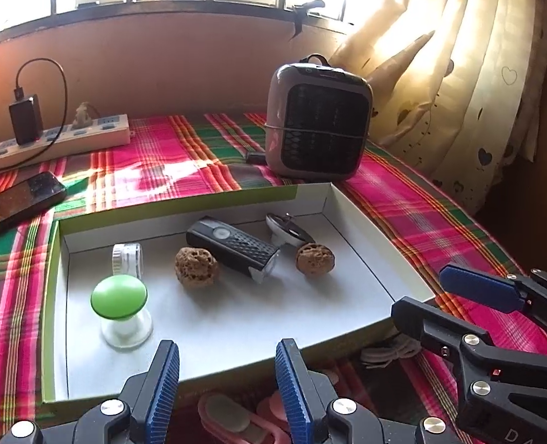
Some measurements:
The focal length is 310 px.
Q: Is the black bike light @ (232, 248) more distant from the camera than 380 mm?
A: no
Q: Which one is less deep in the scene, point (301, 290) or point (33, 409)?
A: point (33, 409)
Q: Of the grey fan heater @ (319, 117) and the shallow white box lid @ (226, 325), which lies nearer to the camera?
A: shallow white box lid
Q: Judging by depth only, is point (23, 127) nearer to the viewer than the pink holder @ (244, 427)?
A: no
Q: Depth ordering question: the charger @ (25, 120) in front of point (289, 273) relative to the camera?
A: no
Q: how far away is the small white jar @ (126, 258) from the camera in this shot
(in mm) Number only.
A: 185
